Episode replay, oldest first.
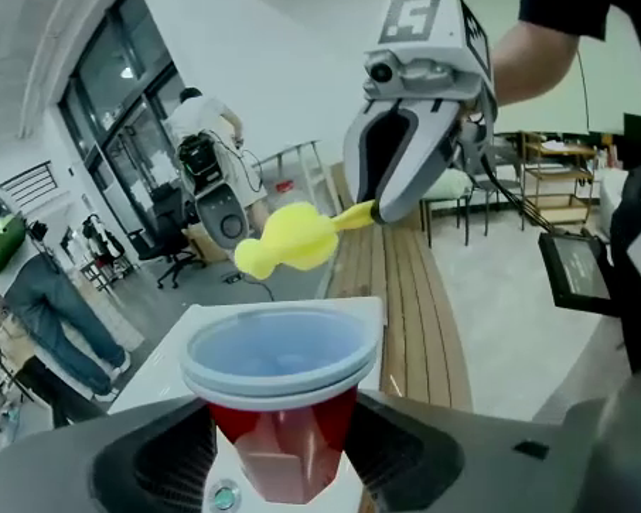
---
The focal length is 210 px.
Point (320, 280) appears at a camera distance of 4.4 feet.
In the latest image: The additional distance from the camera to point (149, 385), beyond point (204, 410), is 0.6 feet.
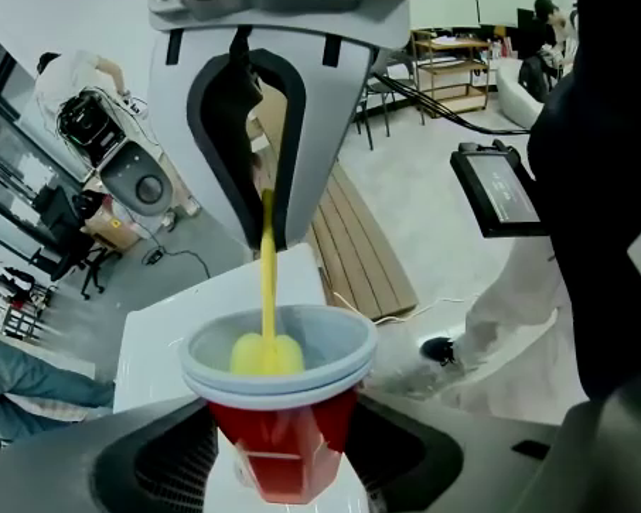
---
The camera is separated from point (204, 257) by 3.8 feet.
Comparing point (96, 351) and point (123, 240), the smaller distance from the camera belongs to point (96, 351).
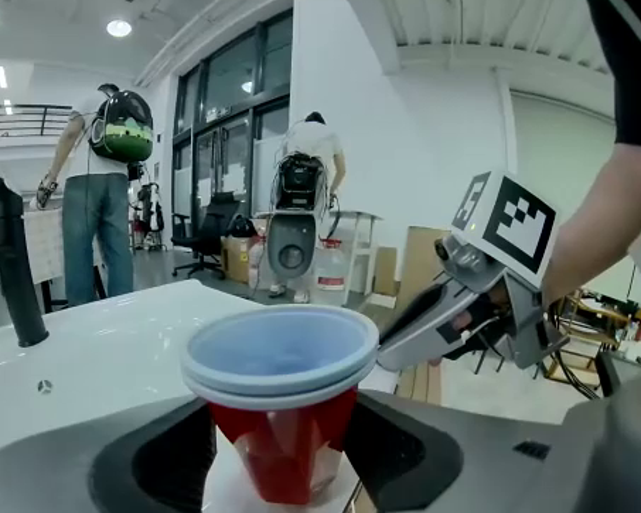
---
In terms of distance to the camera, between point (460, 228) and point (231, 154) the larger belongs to point (231, 154).
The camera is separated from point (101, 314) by 0.7 feet.
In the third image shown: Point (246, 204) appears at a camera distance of 11.0 feet.
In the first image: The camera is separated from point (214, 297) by 4.9 feet.
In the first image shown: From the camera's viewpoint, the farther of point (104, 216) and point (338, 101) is point (104, 216).
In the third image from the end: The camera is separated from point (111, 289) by 9.9 feet.
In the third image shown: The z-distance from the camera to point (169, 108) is 12.4 feet.
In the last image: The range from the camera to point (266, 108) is 10.3 feet.
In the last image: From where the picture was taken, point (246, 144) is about 10.8 feet away.
